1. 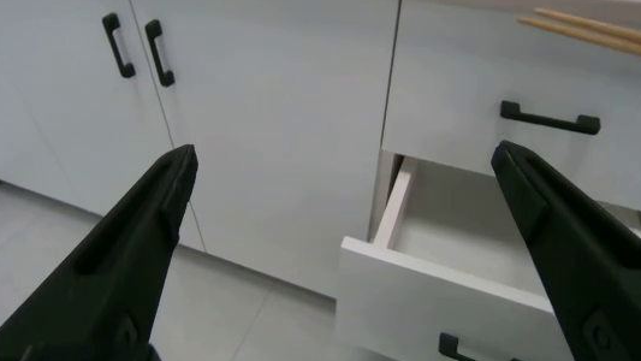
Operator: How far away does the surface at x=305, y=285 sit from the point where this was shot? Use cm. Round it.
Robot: Depth: 86 cm.
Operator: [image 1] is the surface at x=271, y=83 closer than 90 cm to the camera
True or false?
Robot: true
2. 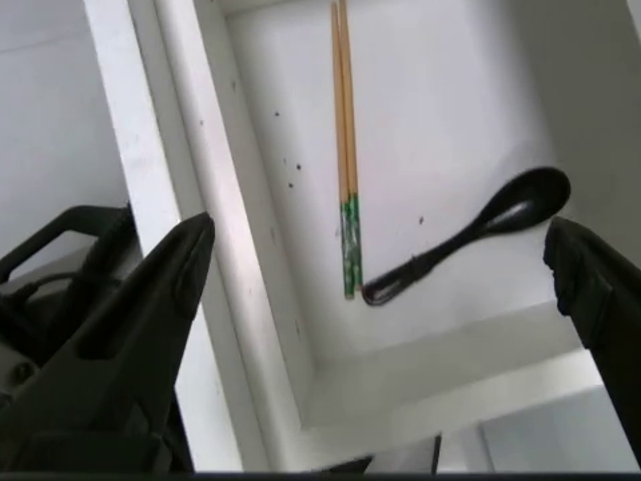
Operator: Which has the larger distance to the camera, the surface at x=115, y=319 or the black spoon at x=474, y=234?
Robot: The black spoon at x=474, y=234 sits farther back.
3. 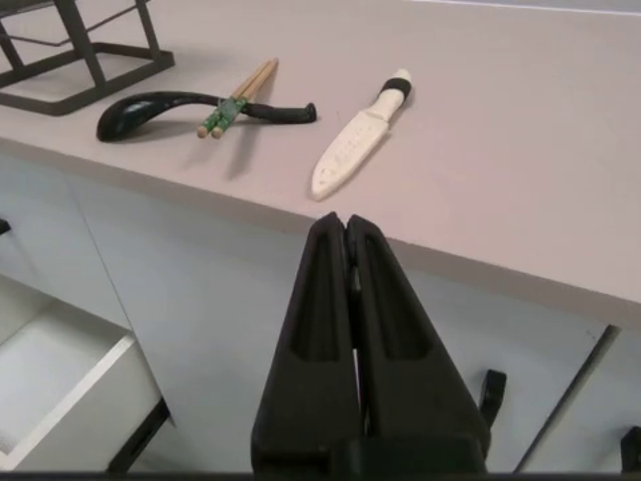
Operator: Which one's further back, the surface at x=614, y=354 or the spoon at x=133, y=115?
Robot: The spoon at x=133, y=115 is the farther one.
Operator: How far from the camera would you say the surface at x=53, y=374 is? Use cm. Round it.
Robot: Around 64 cm.
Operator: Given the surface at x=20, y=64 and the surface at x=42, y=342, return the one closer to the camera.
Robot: That's the surface at x=20, y=64.
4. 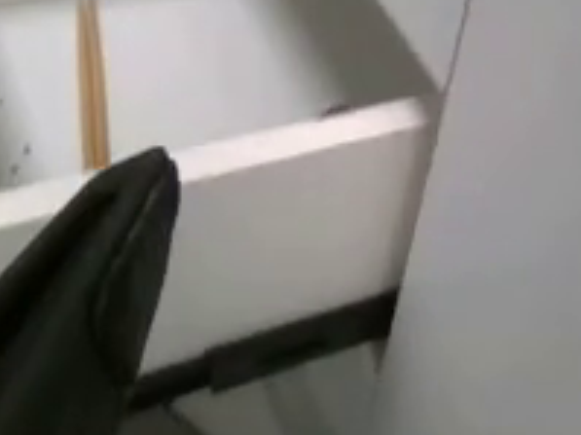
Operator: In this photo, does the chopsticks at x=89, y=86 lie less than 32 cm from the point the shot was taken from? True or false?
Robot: false
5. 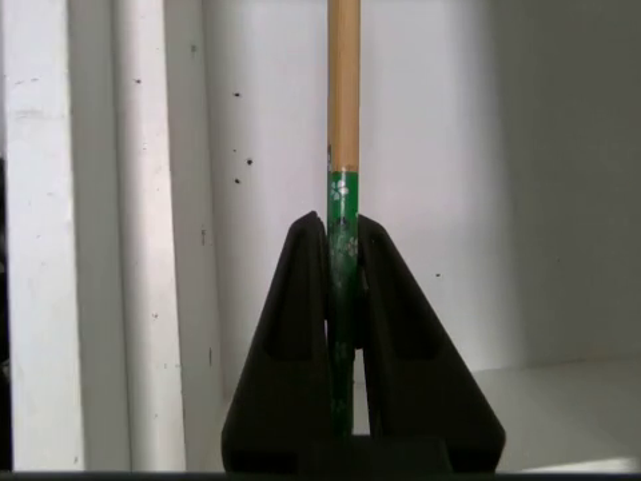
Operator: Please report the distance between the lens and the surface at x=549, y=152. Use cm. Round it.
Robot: The camera is 31 cm from the surface at x=549, y=152.
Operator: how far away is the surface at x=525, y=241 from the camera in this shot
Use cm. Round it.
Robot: About 30 cm from the camera.
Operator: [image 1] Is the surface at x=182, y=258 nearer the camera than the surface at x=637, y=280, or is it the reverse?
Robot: Should be the surface at x=637, y=280.
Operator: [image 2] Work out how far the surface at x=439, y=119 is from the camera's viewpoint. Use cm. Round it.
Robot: The camera is 34 cm from the surface at x=439, y=119.
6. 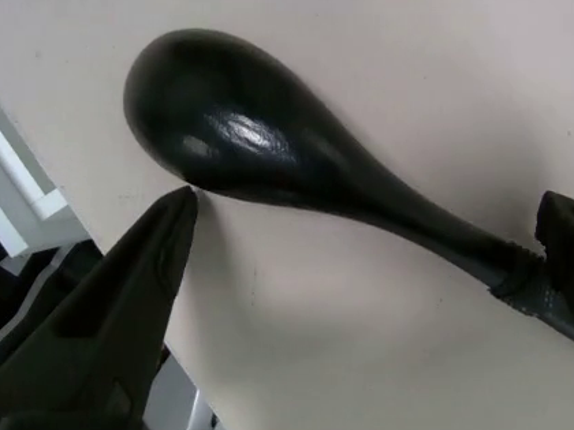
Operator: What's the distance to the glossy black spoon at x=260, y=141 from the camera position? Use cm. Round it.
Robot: Roughly 11 cm.
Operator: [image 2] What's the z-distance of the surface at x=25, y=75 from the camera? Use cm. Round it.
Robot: Maybe 81 cm.
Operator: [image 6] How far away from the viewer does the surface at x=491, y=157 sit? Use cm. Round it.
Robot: The depth is 13 cm.
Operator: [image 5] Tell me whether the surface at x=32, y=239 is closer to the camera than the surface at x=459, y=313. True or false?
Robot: true
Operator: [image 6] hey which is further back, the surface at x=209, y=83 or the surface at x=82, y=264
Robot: The surface at x=82, y=264, I'd say.
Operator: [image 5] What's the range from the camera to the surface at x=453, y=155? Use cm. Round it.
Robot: The depth is 30 cm.
